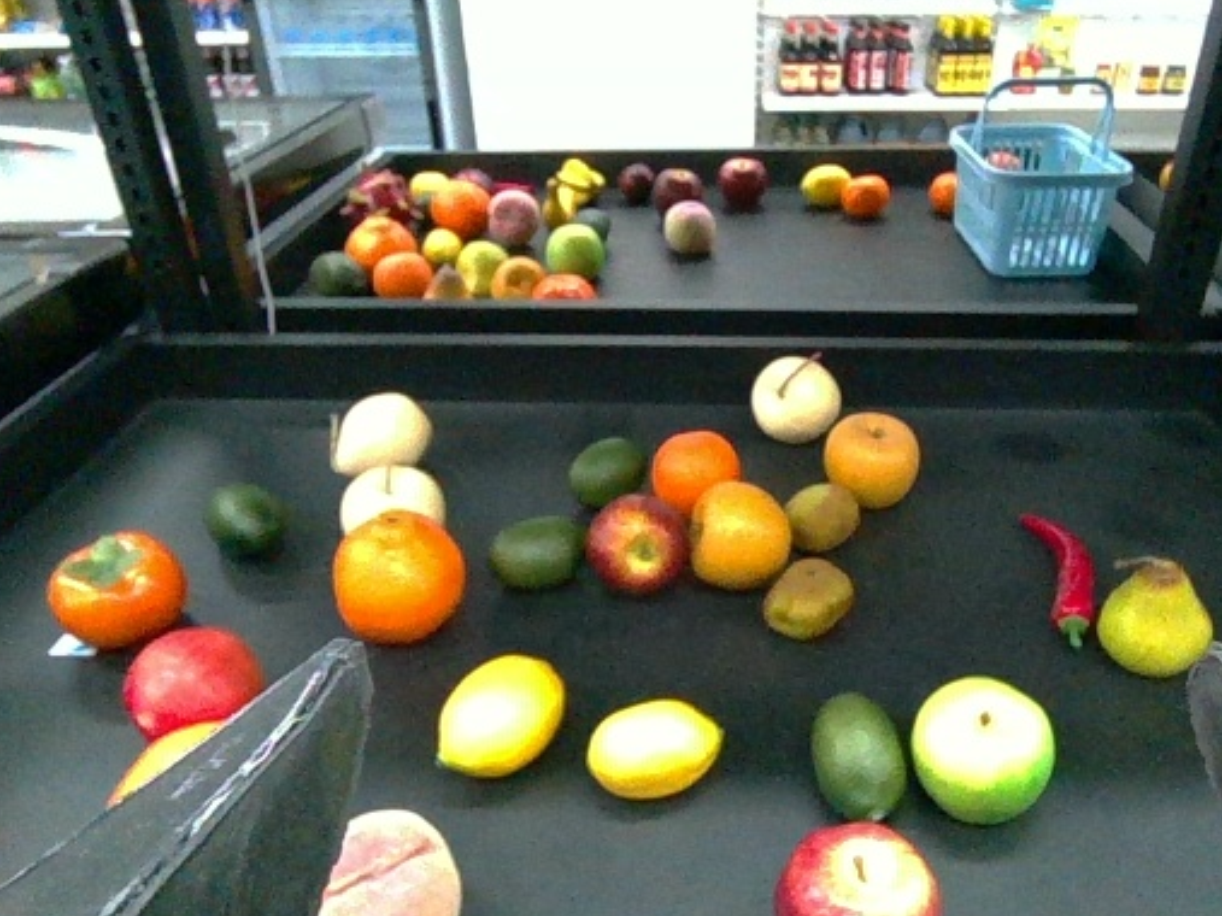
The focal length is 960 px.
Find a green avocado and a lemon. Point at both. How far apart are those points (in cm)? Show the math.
Green avocado: at (861, 755), depth ≈ 57.5 cm
Lemon: at (654, 746), depth ≈ 58.5 cm
Difference across the image ≈ 12.5 cm
Depth difference = 58.5 − 57.5 = 1.0 cm
Distance = √(difference across the image² + depth difference²) = √(12.5² + 1.0²) = 12.5 cm
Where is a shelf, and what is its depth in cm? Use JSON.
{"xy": [1059, 912], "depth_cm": 53.1}
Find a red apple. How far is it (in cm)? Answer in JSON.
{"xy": [856, 907], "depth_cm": 46.8}
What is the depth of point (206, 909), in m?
0.072
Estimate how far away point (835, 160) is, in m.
2.058
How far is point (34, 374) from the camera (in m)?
0.919
